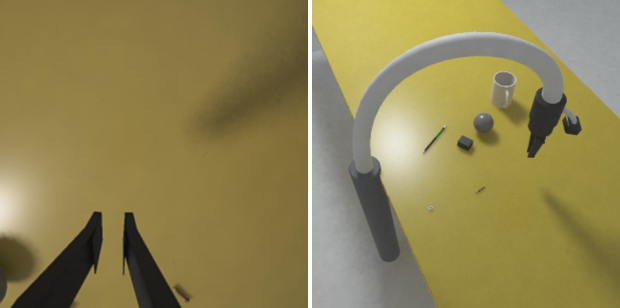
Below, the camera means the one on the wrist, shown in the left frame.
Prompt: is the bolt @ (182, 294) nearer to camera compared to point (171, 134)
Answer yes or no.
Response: No

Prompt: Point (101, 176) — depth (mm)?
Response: 221 millimetres

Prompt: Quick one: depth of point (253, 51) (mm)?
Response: 209 millimetres

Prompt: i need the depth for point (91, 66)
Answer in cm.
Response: 20.0 centimetres

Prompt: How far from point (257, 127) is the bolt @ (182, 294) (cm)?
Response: 20.0 centimetres

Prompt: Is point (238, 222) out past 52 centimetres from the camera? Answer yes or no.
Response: No

